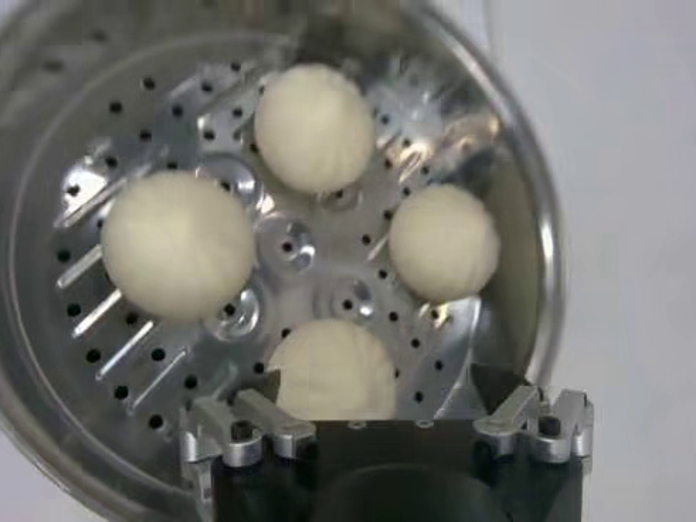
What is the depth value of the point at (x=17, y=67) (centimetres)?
20.2cm
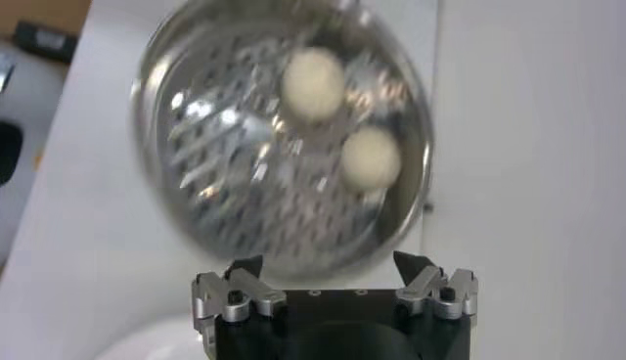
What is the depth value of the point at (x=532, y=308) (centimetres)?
52.7cm
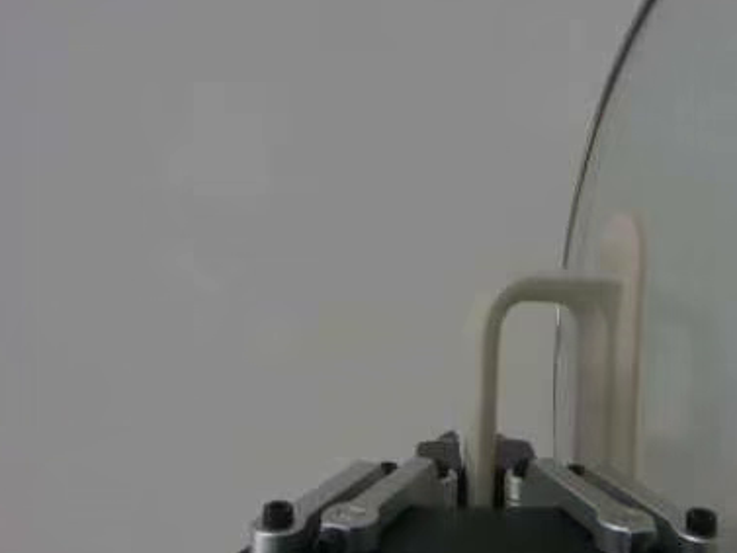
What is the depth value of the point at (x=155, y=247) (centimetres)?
53.7cm
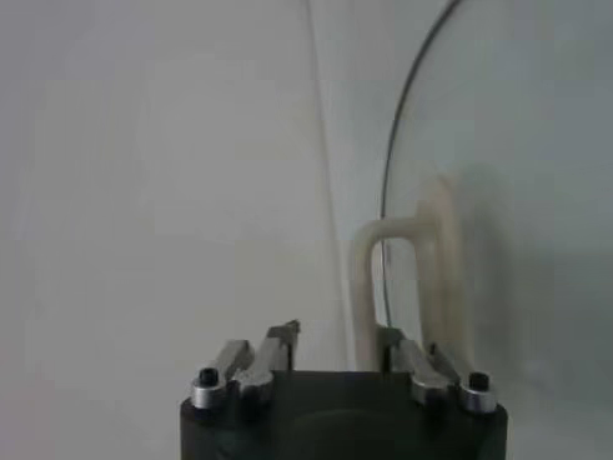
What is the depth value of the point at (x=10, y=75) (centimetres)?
46.8cm
